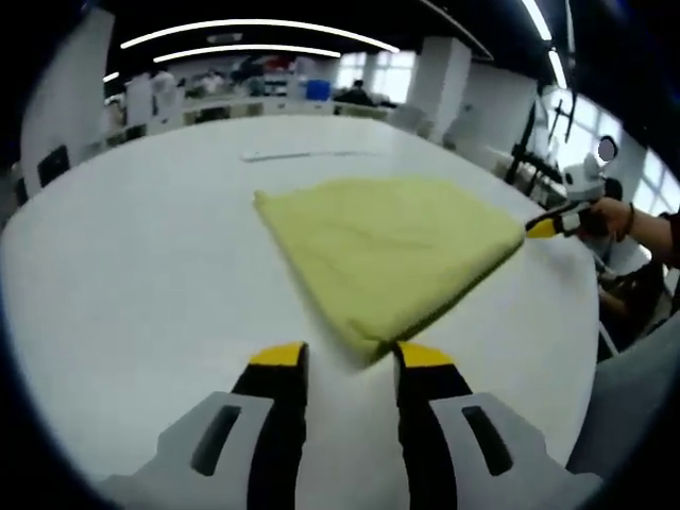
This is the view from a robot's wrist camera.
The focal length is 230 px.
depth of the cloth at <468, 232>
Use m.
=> Somewhere near 0.253 m.
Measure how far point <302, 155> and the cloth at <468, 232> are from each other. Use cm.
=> Best guess: 31.3 cm.
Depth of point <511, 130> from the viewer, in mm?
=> It's 3046 mm away.
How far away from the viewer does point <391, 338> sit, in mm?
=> Estimated at 129 mm.
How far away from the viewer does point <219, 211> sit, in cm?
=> It's 21.5 cm away.
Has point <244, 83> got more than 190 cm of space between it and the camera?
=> Yes
